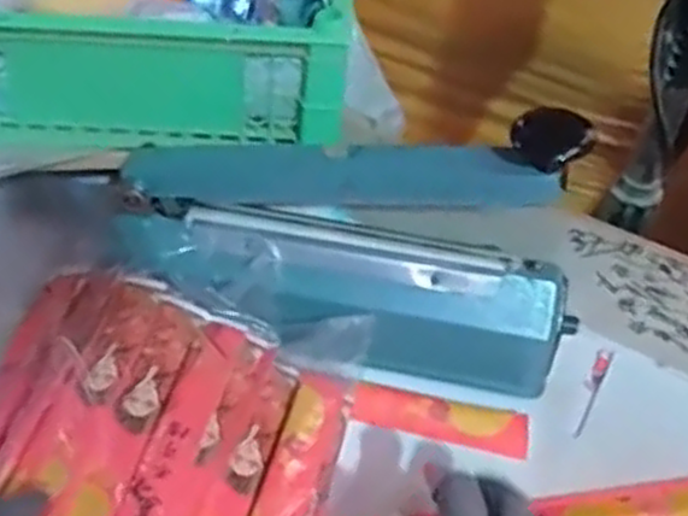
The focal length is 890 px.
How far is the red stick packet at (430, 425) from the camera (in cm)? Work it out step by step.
Edge pixels: (353, 397), (529, 438)
True size ≈ 11.5 cm
Size in the image = sqrt((529 - 353)^2 + (438 - 397)^2) = 181 px
Distance from the camera = focal length * true size / size in the image = 890 * 11.5 / 181 = 56.5 cm
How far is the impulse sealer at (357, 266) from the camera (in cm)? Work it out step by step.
Edge pixels: (123, 169), (554, 201)
True size ≈ 26.7 cm
Size in the image = sqrt((554 - 123)^2 + (201 - 169)^2) = 432 px
Distance from the camera = focal length * true size / size in the image = 890 * 26.7 / 432 = 55.0 cm
